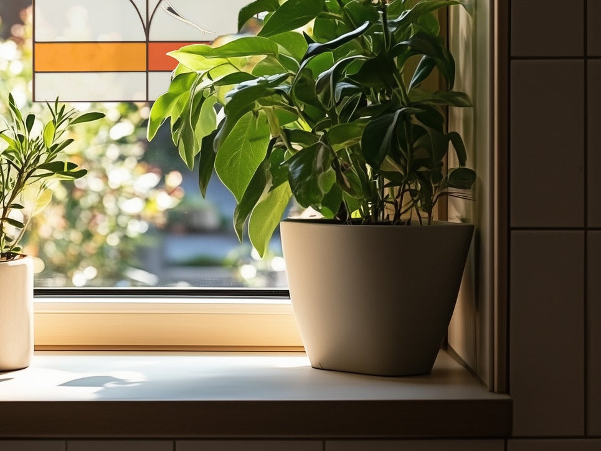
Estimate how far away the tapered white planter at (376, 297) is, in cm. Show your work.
Edge pixels: (280, 234), (473, 234)
True size ≈ 20.1 cm
Apparent size = 473 − 280 = 193 px
Focal length ≈ 2400 px
Depth = focal length × true size ÷ apparent size = 2400 × 20.1 ÷ 193 = 249.9 cm
